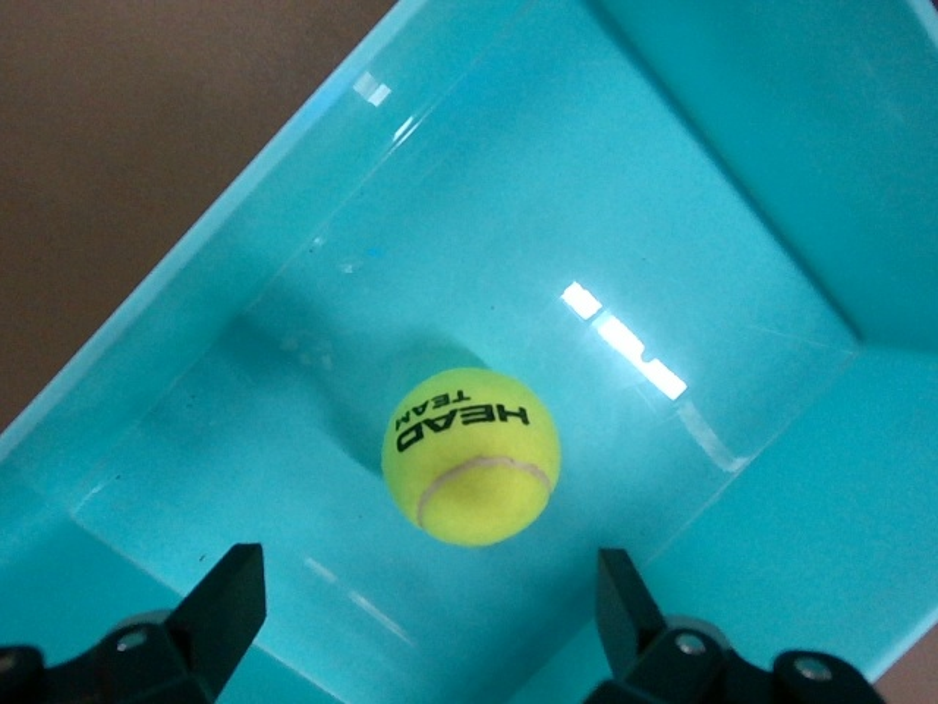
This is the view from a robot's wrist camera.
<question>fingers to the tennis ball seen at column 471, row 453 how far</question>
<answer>0.034m</answer>
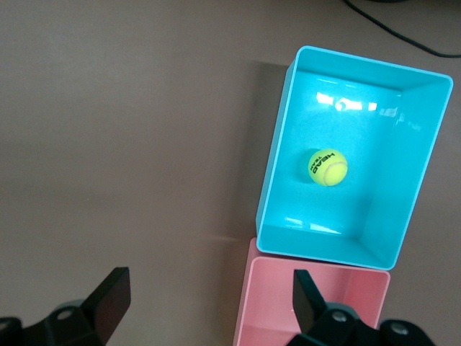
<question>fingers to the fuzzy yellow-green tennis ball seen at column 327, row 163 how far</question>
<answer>0.354m</answer>
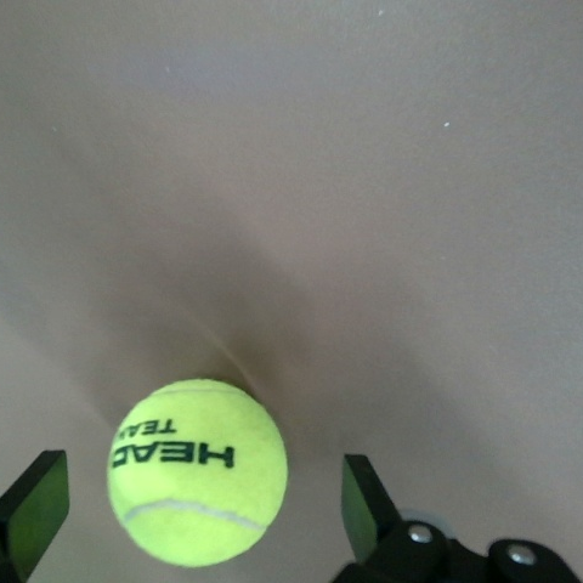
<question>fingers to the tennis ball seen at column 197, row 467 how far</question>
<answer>0.020m</answer>
